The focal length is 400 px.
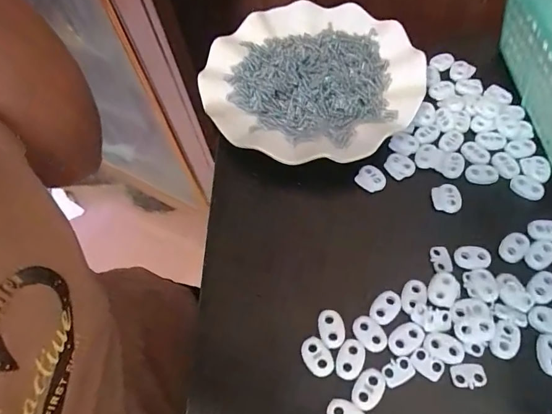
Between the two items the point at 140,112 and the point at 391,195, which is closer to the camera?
the point at 391,195

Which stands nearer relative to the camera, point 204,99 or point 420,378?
point 420,378

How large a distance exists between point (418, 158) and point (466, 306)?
11.5 cm

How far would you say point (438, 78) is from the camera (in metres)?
0.343

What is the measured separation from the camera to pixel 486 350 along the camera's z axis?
0.228 meters

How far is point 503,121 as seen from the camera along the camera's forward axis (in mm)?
304

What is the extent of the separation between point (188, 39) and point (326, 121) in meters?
0.307

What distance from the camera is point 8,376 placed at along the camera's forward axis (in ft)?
0.652

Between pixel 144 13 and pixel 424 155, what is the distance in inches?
16.38

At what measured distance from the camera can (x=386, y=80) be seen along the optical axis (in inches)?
12.95

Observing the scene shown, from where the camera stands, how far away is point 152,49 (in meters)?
0.575

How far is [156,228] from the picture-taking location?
3.982 feet

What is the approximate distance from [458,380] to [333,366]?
7.0 centimetres

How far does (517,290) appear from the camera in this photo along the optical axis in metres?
0.239

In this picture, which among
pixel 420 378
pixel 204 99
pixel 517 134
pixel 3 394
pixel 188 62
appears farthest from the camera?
pixel 188 62

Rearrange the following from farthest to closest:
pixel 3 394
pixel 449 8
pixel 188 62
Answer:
1. pixel 188 62
2. pixel 449 8
3. pixel 3 394

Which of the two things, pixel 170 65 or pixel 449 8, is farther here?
pixel 170 65

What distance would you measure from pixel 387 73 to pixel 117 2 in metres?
0.400

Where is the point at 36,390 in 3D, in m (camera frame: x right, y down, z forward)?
(-0.123, 0.095, 0.214)

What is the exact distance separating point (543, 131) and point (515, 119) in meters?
0.022

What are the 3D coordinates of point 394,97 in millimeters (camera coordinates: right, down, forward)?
(95, -87, 314)

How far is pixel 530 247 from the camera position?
0.831ft

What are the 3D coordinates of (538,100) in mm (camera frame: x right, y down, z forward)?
(197, -80, 291)
